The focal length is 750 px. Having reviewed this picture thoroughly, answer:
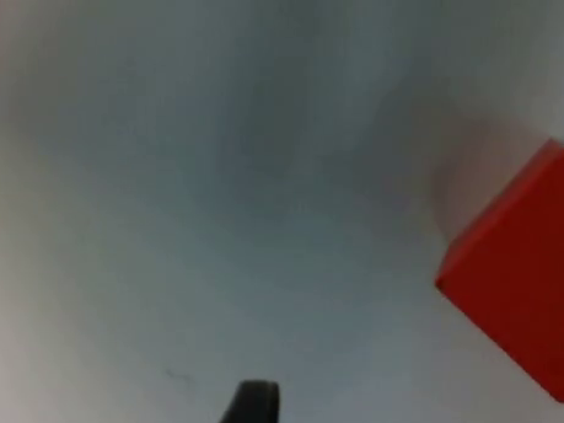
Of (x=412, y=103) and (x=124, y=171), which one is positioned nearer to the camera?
(x=412, y=103)

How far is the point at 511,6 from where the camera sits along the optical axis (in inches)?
9.46

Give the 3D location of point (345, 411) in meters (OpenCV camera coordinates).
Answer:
(0.024, 0.074, 0.277)

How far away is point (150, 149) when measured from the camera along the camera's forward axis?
28.5cm

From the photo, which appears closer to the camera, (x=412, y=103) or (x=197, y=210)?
(x=412, y=103)

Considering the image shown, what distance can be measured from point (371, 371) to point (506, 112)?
0.103 metres

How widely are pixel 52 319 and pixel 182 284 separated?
0.201 ft

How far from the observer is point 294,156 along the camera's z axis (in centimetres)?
26.9

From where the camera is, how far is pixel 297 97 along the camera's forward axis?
265 mm

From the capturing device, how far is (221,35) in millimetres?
270

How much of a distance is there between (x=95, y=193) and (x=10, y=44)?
65 mm

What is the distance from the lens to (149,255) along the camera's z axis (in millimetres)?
291

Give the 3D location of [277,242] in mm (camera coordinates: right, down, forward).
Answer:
(-2, 12, 275)

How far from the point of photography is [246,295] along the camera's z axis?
28.2cm

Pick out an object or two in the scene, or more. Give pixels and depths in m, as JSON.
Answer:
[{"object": "cube", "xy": [563, 271], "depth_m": 0.199}]

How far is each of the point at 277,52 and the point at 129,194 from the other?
8.0 centimetres

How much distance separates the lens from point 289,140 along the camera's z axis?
0.880 ft

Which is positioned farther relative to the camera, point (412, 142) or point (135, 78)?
point (135, 78)
